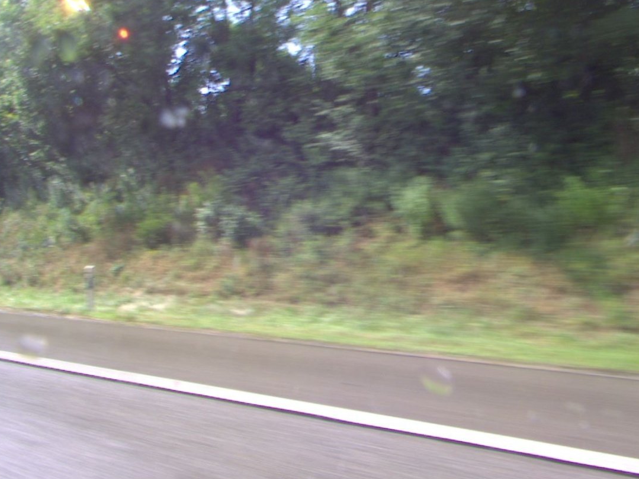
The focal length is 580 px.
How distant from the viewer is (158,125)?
21.8m

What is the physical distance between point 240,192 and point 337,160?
3.44 metres

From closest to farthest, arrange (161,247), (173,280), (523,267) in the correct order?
(523,267)
(173,280)
(161,247)

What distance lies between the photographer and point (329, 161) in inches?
640

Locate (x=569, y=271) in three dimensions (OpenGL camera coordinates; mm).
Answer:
(4413, -545, -10316)

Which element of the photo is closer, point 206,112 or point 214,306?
point 214,306

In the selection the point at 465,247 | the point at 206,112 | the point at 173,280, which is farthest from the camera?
the point at 206,112

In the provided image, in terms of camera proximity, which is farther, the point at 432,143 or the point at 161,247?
the point at 161,247

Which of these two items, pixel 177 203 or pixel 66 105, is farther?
pixel 66 105

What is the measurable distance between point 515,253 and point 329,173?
616 cm

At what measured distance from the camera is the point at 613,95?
1460 cm

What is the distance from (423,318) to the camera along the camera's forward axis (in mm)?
10877

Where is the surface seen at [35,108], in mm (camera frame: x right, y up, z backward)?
(-12078, 5344, -24571)

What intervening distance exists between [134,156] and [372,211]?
12.0 metres

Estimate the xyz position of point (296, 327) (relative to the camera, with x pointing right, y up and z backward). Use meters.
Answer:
(-0.39, -1.46, -10.10)

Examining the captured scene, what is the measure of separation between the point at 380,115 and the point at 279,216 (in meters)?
4.11

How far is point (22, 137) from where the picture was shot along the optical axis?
25.5 meters

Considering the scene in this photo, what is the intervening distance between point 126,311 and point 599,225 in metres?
9.64

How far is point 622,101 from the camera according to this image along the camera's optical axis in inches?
545

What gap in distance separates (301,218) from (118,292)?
5351 millimetres

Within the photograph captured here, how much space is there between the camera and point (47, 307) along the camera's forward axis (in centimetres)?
1288

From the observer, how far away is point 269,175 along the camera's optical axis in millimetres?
17152

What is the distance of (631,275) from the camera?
9921 millimetres
